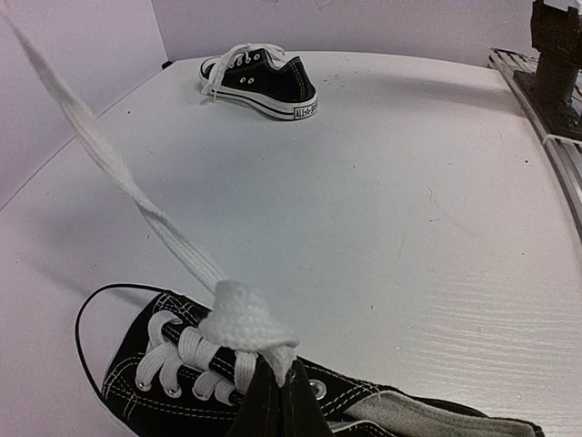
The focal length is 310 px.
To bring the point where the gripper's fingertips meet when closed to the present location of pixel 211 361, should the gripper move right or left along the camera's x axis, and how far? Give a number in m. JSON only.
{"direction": "left", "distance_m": 0.030}

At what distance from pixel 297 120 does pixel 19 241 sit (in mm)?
374

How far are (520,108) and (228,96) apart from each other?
0.423 m

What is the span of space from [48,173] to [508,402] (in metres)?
0.582

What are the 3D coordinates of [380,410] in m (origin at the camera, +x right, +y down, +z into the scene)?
(0.037, 0.074, 0.097)

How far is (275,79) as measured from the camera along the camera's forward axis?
0.353m

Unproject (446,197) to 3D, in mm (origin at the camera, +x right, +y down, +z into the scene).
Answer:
(139, -14, 239)

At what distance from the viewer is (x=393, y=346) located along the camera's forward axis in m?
0.162

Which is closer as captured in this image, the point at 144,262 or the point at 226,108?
the point at 144,262

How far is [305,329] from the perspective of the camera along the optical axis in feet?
0.588

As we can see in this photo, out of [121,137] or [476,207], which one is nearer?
[476,207]

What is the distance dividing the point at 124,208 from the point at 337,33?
51.0 centimetres

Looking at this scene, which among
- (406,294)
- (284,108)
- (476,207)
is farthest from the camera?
(284,108)

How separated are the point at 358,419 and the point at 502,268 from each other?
6.29 inches

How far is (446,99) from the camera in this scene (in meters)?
0.359

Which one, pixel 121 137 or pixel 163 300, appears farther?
pixel 121 137

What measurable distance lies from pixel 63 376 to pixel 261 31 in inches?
26.58

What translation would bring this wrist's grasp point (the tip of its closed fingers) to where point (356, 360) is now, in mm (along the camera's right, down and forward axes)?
(42, 32, 67)

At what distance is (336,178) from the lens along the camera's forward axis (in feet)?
0.895

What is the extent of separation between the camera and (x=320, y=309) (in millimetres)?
188

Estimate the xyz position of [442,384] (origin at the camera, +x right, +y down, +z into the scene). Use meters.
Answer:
(0.089, 0.096, 0.140)

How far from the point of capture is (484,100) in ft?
1.158

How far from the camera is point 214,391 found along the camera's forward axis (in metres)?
0.119

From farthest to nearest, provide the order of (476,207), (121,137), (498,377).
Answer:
(121,137), (476,207), (498,377)

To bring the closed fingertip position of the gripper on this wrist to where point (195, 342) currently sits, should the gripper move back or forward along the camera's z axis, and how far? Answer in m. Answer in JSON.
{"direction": "forward", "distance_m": 0.031}

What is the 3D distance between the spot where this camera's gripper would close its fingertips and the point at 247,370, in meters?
0.020

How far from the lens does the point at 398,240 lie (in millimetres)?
215
